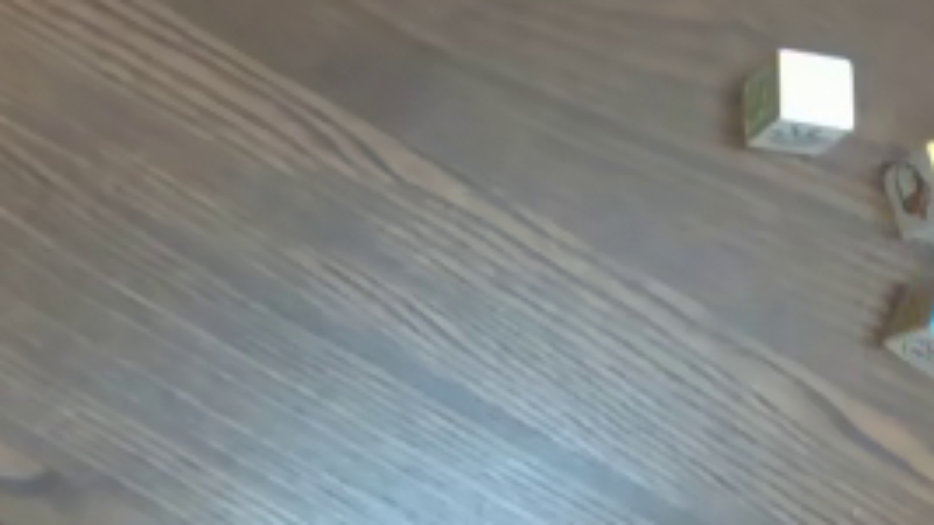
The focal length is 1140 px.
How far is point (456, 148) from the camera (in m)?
0.422
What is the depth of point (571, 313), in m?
0.417
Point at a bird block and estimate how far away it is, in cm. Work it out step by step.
Location: (799, 96)
Endpoints: (743, 101), (851, 101)
Apparent size = 851 - 743 = 108 px
Physical size: about 3.9 cm
Distance = focal length * physical size / apparent size = 1140 * 3.9 / 108 = 41.2 cm
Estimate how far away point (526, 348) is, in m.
0.410
